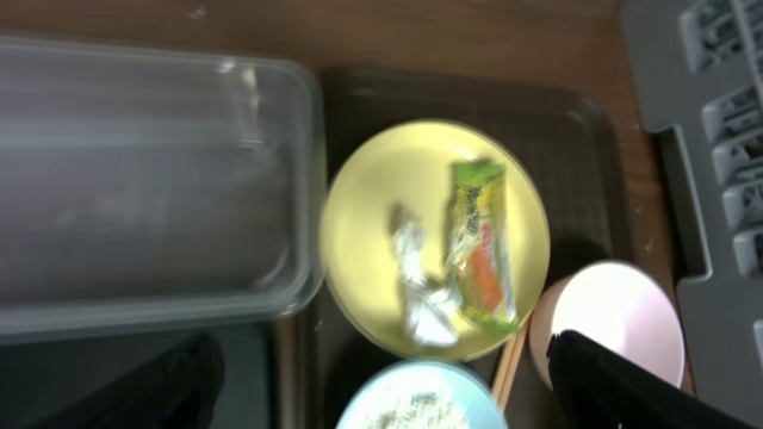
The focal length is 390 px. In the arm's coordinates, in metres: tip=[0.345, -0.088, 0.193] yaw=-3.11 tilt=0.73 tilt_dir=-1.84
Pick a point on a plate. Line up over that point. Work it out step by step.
Plate: pixel (359, 240)
Where the gripper would land: (312, 323)
Gap right in the image ≈ 0.032 m
Gap up in the image ≈ 0.062 m
Image right, in the arm's axes = (cos(yaw), sin(yaw)) = (cos(-3.11), sin(-3.11)) = (-1.000, -0.032)
Image up, in the arm's axes = (-sin(yaw), cos(yaw)) = (0.032, -1.000)
Move = gap right · image right + gap up · image up = 0.032 · (-1.000, -0.032) + 0.062 · (0.032, -1.000) = (-0.030, -0.063) m
New position = tip + move = (0.345, -0.088) + (-0.030, -0.063) = (0.315, -0.151) m
Length of the move = √((-0.030)² + (-0.063)²) = 0.070 m
Lined up already (within 0.02 m)? 0.070 ≥ 0.02, so no
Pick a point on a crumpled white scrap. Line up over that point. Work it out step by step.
Crumpled white scrap: pixel (417, 286)
Where the gripper would land: (312, 323)
Gap right in the image ≈ 0.076 m
Gap up in the image ≈ 0.028 m
Image right, in the arm's axes = (cos(yaw), sin(yaw)) = (cos(-3.11), sin(-3.11)) = (-1.000, -0.032)
Image up, in the arm's axes = (-sin(yaw), cos(yaw)) = (0.032, -1.000)
Move = gap right · image right + gap up · image up = 0.076 · (-1.000, -0.032) + 0.028 · (0.032, -1.000) = (-0.075, -0.030) m
New position = tip + move = (0.345, -0.088) + (-0.075, -0.030) = (0.270, -0.118) m
Length of the move = √((-0.075)² + (-0.030)²) = 0.081 m
Lined up already (within 0.02 m)? 0.081 ≥ 0.02, so no
